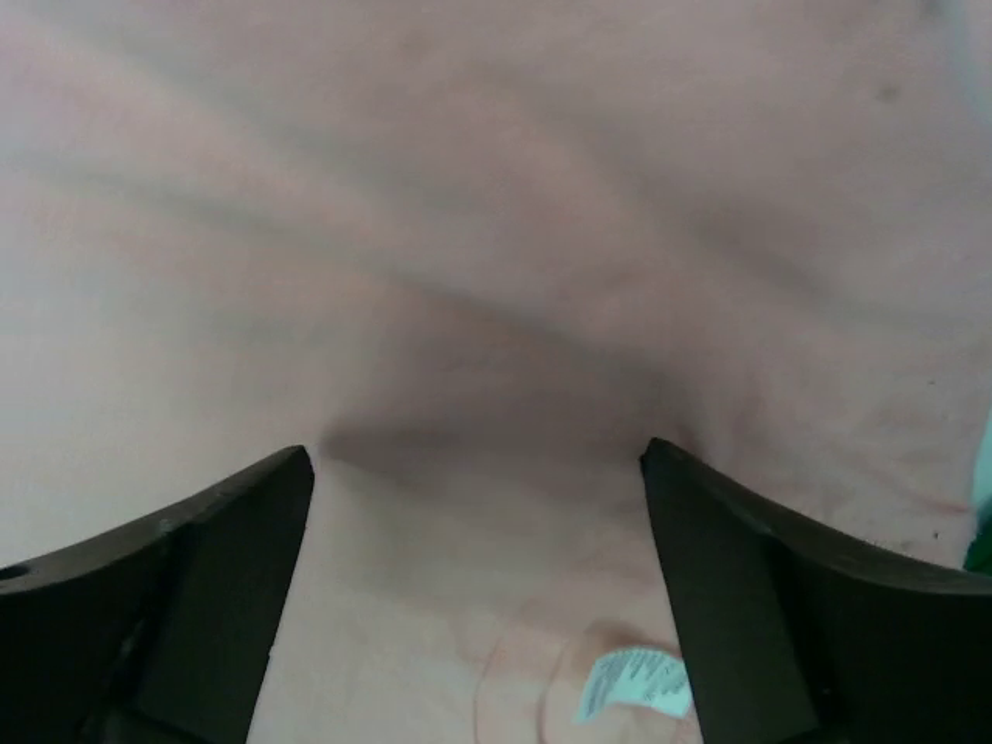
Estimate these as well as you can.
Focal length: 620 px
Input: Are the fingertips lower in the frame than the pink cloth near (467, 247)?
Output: Yes
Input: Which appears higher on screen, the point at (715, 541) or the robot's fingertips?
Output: The robot's fingertips
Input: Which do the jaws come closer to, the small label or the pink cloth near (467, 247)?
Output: The pink cloth
